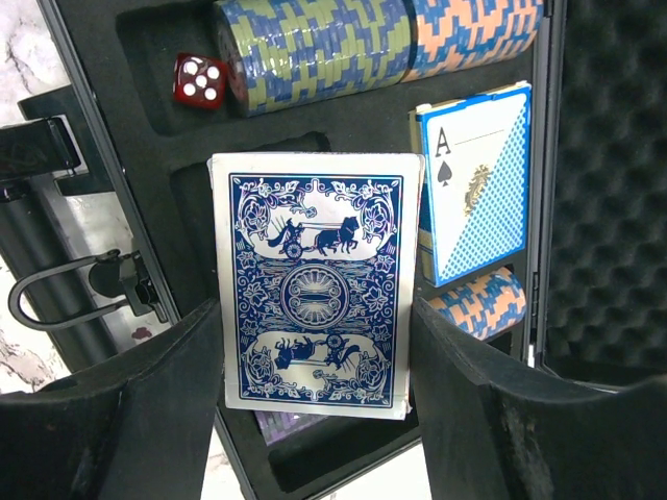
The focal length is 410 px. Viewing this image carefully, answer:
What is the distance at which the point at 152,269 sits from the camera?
160mm

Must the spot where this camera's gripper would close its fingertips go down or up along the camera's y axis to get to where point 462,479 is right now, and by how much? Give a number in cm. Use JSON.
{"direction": "down", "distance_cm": 2.6}

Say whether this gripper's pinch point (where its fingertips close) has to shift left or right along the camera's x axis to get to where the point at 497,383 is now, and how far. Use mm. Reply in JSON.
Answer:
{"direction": "right", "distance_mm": 34}

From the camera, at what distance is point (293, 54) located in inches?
5.50

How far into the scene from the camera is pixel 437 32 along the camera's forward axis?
159 mm

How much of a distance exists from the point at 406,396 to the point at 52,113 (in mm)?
154

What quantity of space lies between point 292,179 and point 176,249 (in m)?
0.064

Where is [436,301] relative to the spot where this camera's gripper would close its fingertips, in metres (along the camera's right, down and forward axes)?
(0.061, 0.008, 0.080)

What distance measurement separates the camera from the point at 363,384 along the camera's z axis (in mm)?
140

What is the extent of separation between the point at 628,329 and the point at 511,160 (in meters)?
0.167

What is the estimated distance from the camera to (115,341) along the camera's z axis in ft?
0.661

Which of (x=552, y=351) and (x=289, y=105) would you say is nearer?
(x=289, y=105)

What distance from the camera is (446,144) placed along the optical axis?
18.7 cm

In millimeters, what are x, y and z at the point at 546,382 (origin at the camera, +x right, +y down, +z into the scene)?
(37, 23, 71)

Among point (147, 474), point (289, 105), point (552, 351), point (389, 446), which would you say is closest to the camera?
point (147, 474)

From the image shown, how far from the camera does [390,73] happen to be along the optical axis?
16.2cm

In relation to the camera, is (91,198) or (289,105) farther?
(91,198)

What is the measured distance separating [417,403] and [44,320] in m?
0.165

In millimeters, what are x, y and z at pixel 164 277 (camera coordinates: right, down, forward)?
(-69, 10, 163)

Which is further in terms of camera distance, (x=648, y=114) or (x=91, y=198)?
(x=648, y=114)

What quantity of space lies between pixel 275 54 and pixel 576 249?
227 mm

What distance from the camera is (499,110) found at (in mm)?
193

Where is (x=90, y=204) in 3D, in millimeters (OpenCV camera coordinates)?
(-110, -22, 181)

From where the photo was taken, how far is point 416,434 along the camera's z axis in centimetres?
26.8

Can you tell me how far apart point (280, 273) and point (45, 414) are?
0.277ft

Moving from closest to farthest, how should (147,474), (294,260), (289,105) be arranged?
1. (147,474)
2. (294,260)
3. (289,105)

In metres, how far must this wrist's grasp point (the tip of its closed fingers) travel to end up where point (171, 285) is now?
0.063
